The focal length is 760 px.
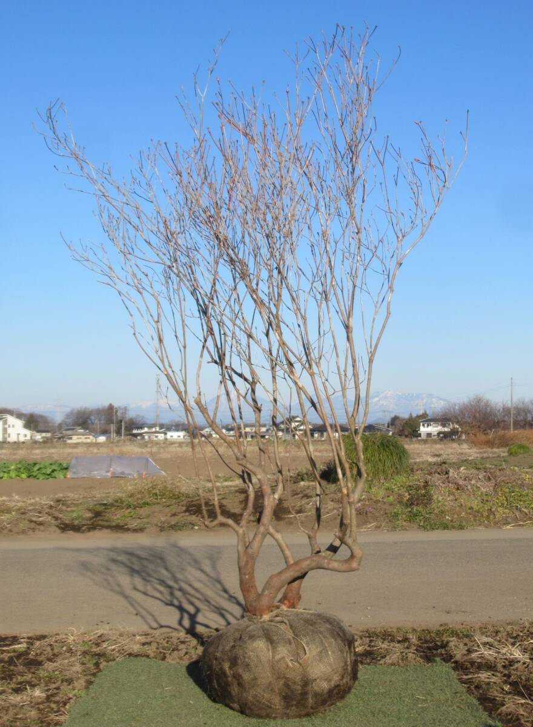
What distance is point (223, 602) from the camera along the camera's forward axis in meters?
7.19

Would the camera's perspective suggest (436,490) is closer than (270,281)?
No

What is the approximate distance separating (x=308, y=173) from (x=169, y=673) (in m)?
3.37

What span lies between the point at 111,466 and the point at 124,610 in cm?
1609

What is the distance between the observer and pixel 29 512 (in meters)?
12.0

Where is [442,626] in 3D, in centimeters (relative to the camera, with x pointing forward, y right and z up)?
(622, 143, -214)

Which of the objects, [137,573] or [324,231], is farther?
[137,573]

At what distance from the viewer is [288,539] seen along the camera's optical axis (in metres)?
10.5

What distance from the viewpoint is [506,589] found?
7496mm

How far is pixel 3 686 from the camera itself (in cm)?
478

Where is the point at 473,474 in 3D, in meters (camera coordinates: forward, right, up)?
(12.81, 3.47, -1.86)

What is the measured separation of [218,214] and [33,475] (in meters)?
17.0

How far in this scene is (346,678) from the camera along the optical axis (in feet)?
14.3

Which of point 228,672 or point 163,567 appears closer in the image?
point 228,672

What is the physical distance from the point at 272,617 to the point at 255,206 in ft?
8.29

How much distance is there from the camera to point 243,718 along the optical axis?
4.27 metres

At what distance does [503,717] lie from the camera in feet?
13.8

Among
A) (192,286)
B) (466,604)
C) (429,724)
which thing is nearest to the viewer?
(429,724)

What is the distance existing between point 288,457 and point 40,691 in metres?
2.10

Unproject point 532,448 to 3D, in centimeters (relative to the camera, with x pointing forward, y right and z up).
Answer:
(3080, 1071, -343)

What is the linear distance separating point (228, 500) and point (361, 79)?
353 inches

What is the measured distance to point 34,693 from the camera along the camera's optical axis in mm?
4633

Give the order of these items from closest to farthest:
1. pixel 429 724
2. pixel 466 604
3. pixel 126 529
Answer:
pixel 429 724
pixel 466 604
pixel 126 529
